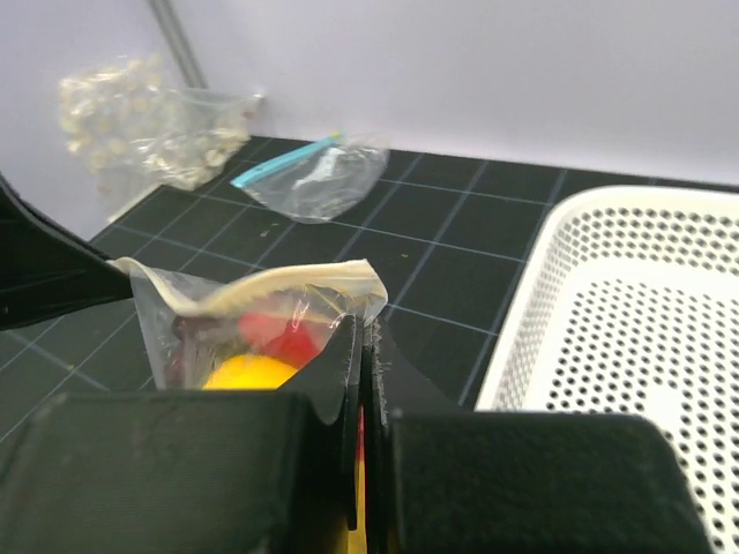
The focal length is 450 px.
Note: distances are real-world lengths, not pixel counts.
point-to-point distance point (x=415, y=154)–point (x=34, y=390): 59.0 centimeters
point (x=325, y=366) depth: 9.9 centimeters
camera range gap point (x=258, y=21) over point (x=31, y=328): 12.9 centimeters
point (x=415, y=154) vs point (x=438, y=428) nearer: point (x=438, y=428)
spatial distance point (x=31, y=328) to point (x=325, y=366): 65.8 centimeters
